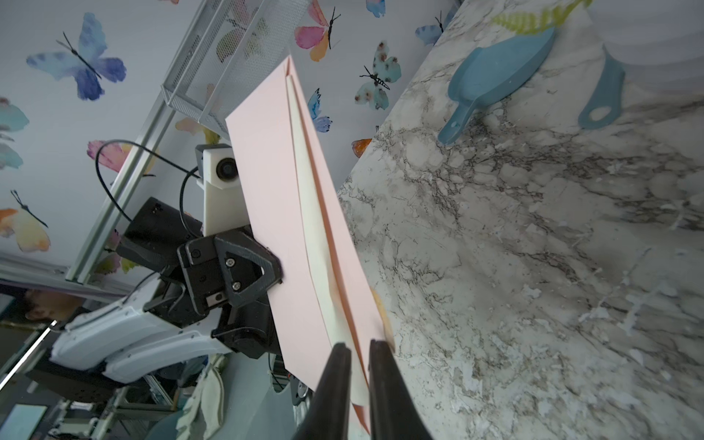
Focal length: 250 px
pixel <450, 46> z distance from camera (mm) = 523
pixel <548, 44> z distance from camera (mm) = 318
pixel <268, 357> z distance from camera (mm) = 516
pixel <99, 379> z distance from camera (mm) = 364
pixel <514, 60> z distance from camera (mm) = 360
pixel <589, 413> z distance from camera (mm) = 173
